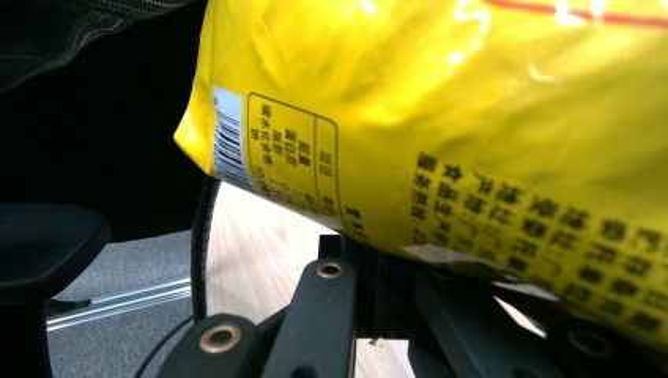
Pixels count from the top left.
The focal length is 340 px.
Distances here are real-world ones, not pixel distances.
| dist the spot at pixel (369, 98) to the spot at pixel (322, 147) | 0.6 inches |
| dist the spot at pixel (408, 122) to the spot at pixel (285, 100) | 1.0 inches |
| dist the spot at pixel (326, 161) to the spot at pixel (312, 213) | 0.7 inches |
